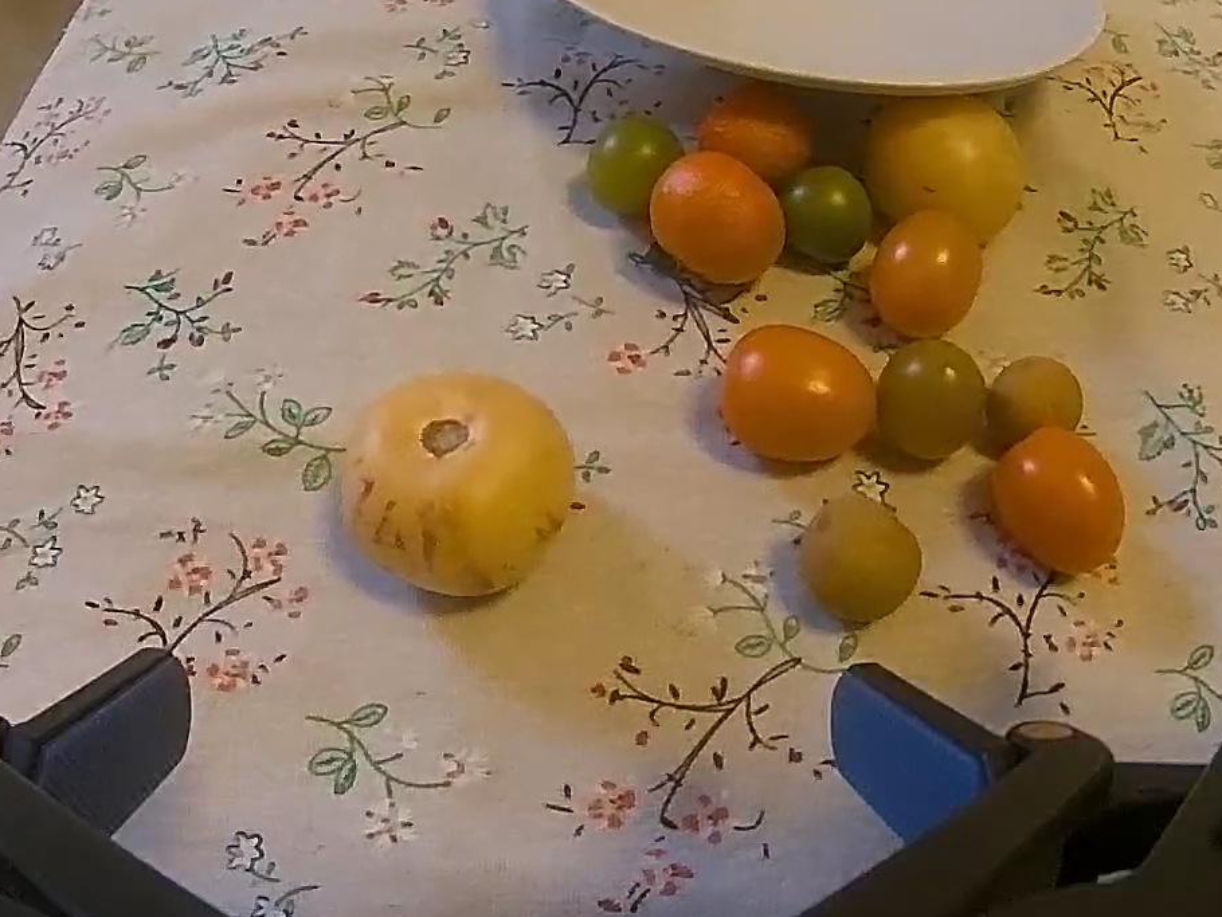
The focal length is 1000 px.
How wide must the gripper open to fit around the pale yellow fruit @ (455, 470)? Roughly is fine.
5 centimeters, roughly.
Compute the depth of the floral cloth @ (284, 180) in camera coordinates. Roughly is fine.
Looks like 31 centimeters.
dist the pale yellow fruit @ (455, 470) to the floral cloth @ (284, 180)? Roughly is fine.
It's about 15 centimeters.
